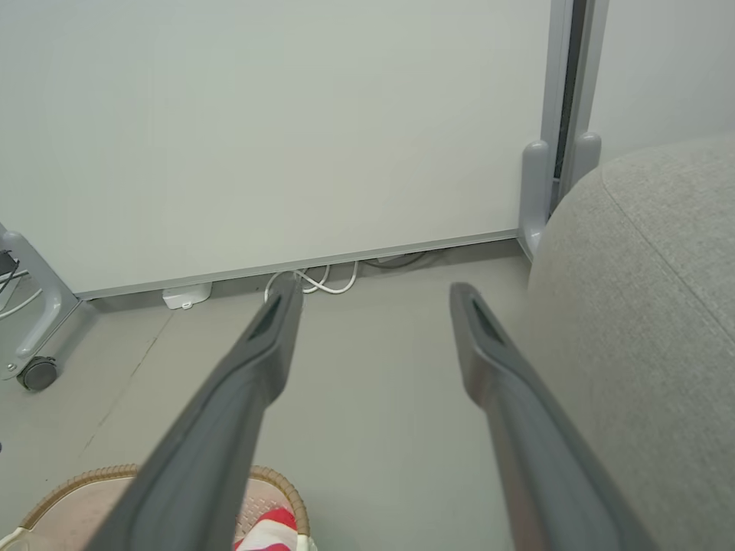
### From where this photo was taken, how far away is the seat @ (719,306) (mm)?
about 176 mm

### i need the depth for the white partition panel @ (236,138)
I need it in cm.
about 58 cm

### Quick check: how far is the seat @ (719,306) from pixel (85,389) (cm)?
about 88 cm

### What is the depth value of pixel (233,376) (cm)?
about 7 cm

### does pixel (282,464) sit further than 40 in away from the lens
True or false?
false

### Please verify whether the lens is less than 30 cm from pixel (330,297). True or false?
false

